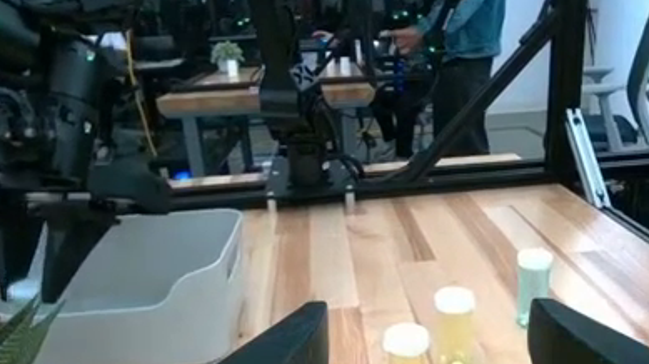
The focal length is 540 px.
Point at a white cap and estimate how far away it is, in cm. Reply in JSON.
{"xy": [407, 334], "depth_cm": 33.5}
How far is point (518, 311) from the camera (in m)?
0.452
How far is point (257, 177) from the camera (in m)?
0.825
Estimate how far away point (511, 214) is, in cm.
67.4
